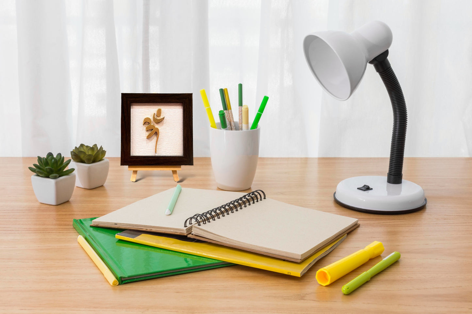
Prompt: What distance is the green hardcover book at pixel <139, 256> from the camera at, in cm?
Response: 80.8 centimeters

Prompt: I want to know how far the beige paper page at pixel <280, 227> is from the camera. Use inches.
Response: 33.8 inches

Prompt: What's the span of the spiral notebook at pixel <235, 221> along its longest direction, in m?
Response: 0.376 meters

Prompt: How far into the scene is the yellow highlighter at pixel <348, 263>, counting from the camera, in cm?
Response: 77.3 centimeters

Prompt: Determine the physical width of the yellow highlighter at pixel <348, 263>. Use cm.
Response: 1.9 centimeters

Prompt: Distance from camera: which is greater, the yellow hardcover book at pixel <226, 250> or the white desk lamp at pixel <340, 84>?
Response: The white desk lamp

